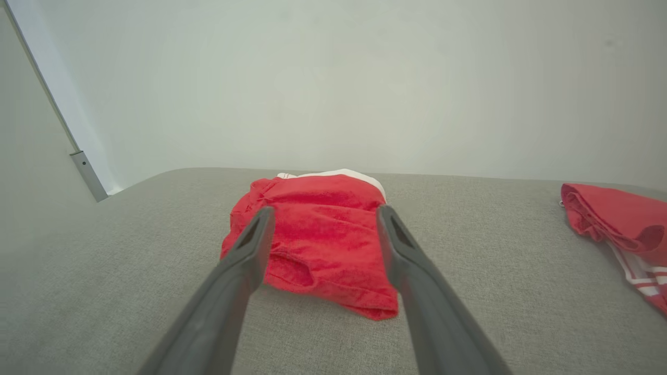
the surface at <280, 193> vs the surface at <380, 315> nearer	The surface at <380, 315>.
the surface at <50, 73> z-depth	88.0 cm.
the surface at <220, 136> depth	78.5 cm.
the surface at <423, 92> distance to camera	55.1 cm.
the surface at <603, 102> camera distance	45.4 cm.
